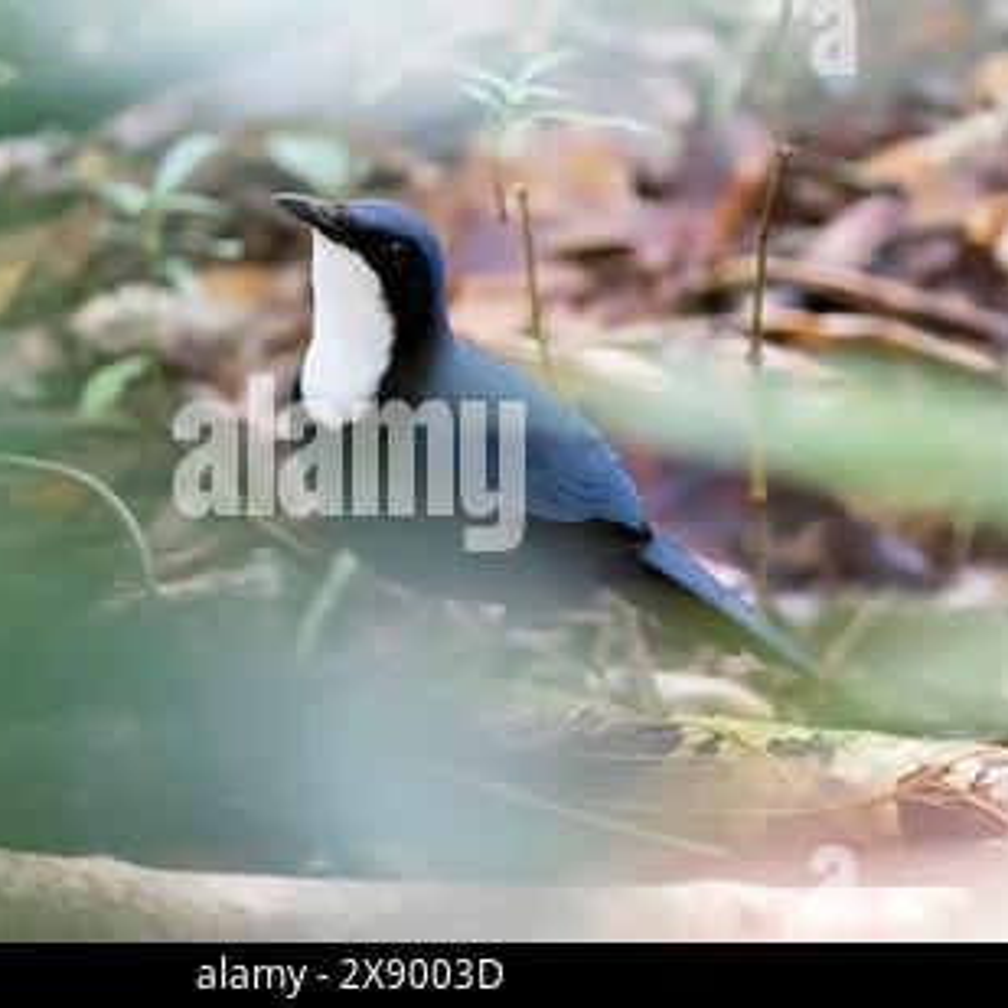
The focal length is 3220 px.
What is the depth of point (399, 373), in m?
0.736
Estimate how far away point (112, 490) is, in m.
0.763
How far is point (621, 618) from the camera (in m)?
0.752
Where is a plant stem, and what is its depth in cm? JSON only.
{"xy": [533, 285], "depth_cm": 77.9}
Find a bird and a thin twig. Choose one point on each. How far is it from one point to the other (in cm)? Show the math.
Bird: pixel (559, 448), depth ~ 74.8 cm
Thin twig: pixel (582, 813), depth ~ 74.6 cm
Offset across the image ~ 8.5 cm
Depth offset = 74.8 - 74.6 = 0.2 cm
Distance = sqrt(offset across the image**2 + depth offset**2) = sqrt(8.5**2 + 0.2**2) = 8.5 cm
